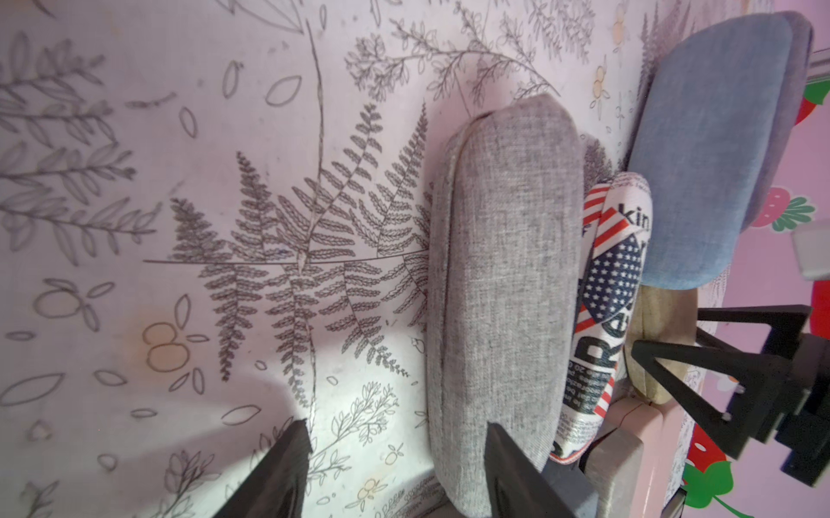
Query: Along the gripper's pointing direction, how far is the fingertip plane from the grey fabric case @ (508, 182)? No need to be exact.
Result: The along-axis distance from the fingertips to the grey fabric case @ (508, 182) works out to 38 millimetres.
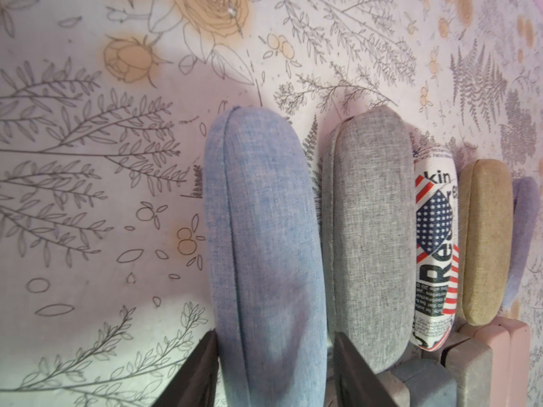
Query: Along the gripper's pointing direction, how far is the fingertip plane from the grey woven-fabric case @ (369, 178)? No need to be exact.
Result: The along-axis distance from the fingertips to the grey woven-fabric case @ (369, 178) works out to 68 millimetres.
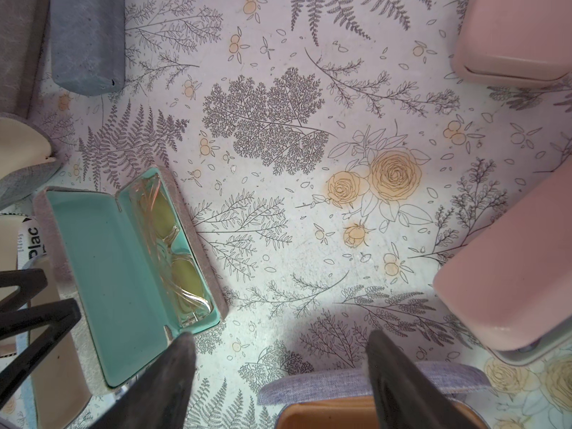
Query: Along the gripper's pointing direction, how far is the fingertip plane from the pink case @ (525, 42)? No need to be exact.
Result: The along-axis distance from the fingertips to the pink case @ (525, 42) works out to 142 millimetres.
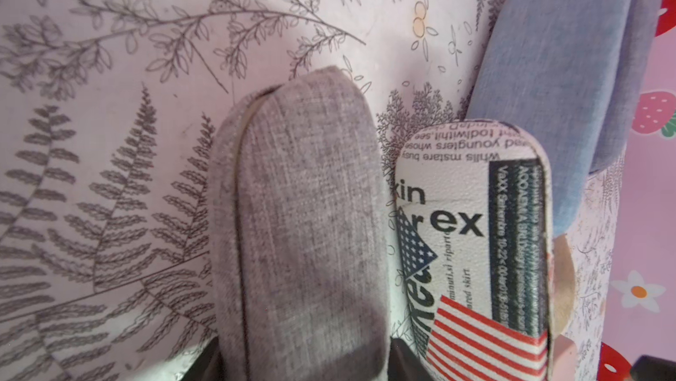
Query: Along the gripper's pointing direction, how far is the fingertip plane from the grey fabric case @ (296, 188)? No need to be exact.
Result: The along-axis distance from the fingertips to the grey fabric case works out to 9 millimetres.
